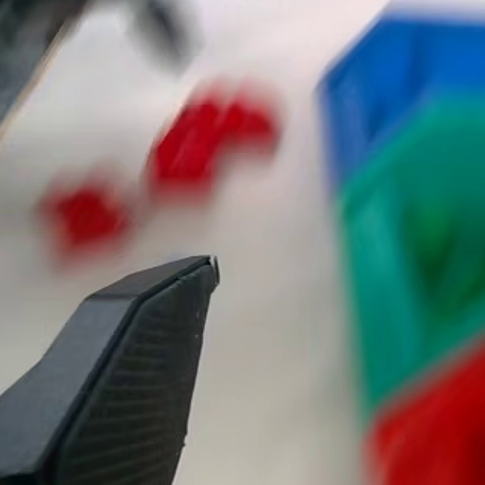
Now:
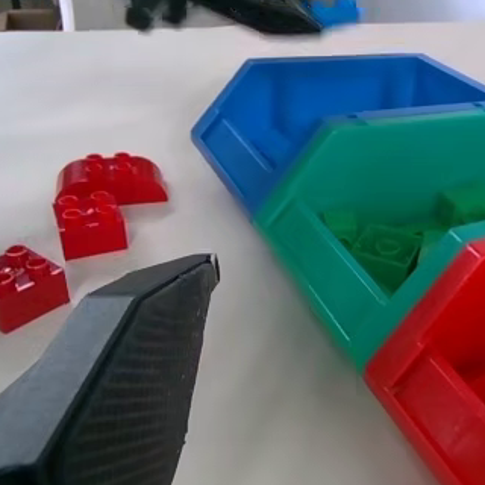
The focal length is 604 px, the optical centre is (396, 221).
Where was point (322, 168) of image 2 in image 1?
[414, 158]
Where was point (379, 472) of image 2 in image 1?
out of view
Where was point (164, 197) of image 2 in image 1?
[268, 154]
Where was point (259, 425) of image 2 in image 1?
[249, 449]
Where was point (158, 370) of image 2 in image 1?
on the gripper
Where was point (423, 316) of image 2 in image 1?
[445, 390]
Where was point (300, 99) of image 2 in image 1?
[441, 65]
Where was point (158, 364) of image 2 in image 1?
on the gripper
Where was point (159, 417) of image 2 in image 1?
on the gripper
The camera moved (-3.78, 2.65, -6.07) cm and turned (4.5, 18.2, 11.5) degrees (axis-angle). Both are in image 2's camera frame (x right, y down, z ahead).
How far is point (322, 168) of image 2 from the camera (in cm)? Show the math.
In image 1: (414, 158)
Lens distortion: small
Without the rotation = (414, 158) rotated by (-4.5, -18.2, -11.5) degrees = (210, 221)
Parallax in x = 210 − 322 = -112 px
Pixels from centre = 210 − 396 = -186 px
Depth = (focal length × move right − pixels from centre × move ahead) / parallax = (604 × (-3.78) − (-186) × (-6.07)) / (-112) = (-2283.12 − 1129.02) / (-112) = -3412.14 / (-112) = 30.5 cm
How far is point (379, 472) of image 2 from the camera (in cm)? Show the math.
In image 1: out of view, so can't triangulate
Depth ≈ 21.9 cm
